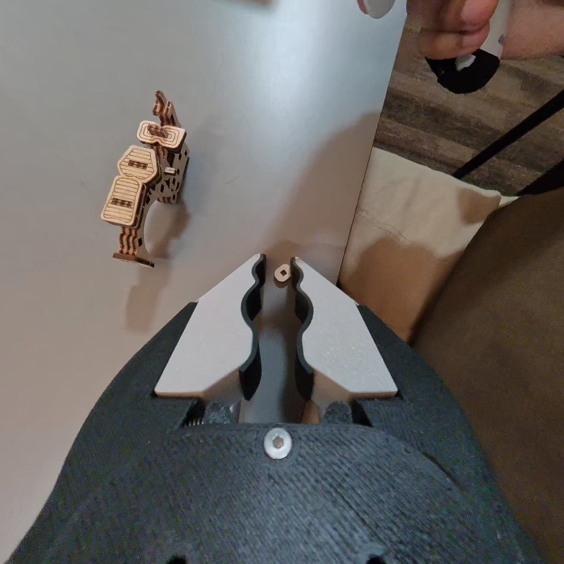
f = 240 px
[request] I want to know how far the half-built wooden model near (143, 183) is from the camera.
[reply] 11.6cm.
[request] depth of the grey table near (91, 61)
[reply] 16.4cm.
[request] What's the depth to the tiny wooden washer near (281, 271)?
[reply] 15.6cm.
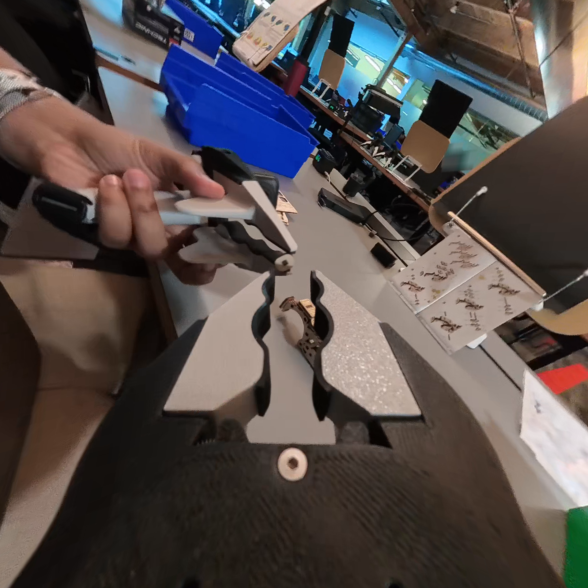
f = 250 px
[request] I want to know how far the point at (122, 355) is from the camera.
[reply] 26.6cm.
[request] depth of the disc near (284, 263)
[reply] 15.0cm.
[request] What's the depth to the grey table near (344, 254)?
[reply] 49.0cm.
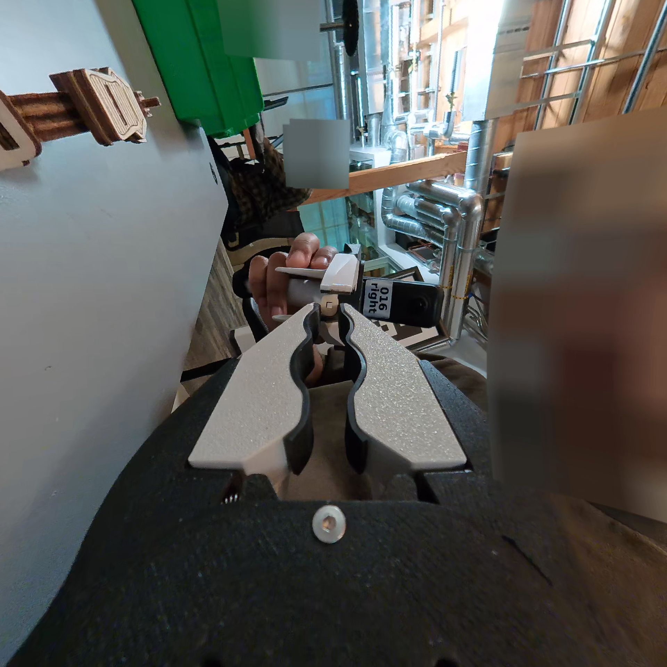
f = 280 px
[request] I want to know how far the partly built wooden model near (97, 104) is from the camera.
[reply] 7.4cm.
[request] depth of the point at (174, 277)
[reply] 19.8cm.
[request] What's the depth to the point at (40, 551)?
[reply] 6.9cm.
